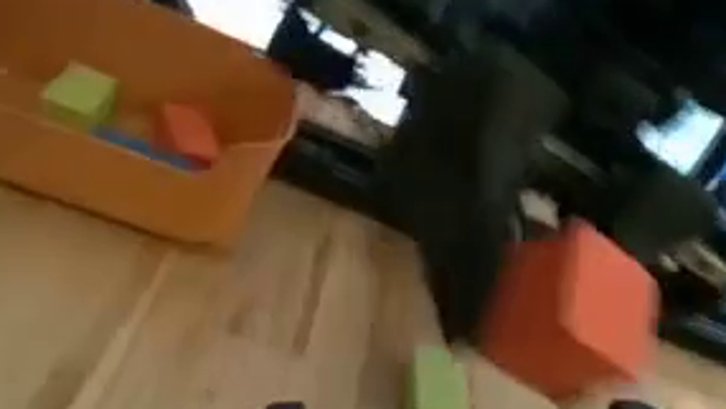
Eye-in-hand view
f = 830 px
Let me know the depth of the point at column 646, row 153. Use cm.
25.5

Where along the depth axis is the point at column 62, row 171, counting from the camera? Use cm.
44.1

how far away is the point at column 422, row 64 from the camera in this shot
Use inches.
9.4

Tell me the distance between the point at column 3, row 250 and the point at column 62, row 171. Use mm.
54

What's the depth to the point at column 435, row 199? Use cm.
22.1

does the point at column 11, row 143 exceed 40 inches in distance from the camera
no

